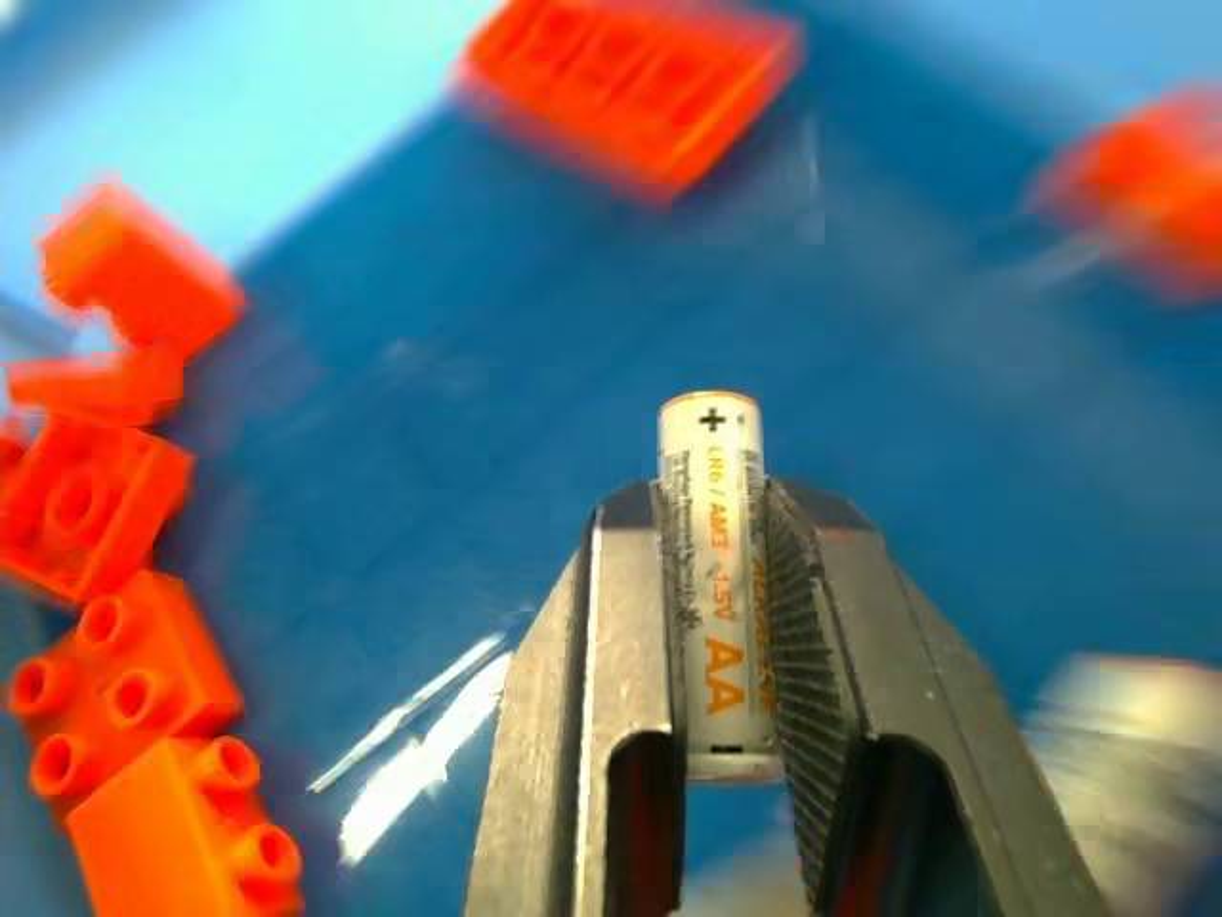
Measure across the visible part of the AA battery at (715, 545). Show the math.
True span ≈ 4.7 cm
Edge pixels: (708, 392), (726, 778)
Span in the image = √((726 - 708)² + (778 - 392)²) = 386 px
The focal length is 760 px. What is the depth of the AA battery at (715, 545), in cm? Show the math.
Distance = focal length · true span / span in the image = 760 · 4.7 / 386 = 9.3 cm
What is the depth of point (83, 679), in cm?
13.1
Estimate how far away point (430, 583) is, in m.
0.13
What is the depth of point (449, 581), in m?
0.13
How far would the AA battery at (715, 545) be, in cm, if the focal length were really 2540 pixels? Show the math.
Distance = focal length · true span / span in the image = 2540 · 4.7 / 386 = 30.9 cm
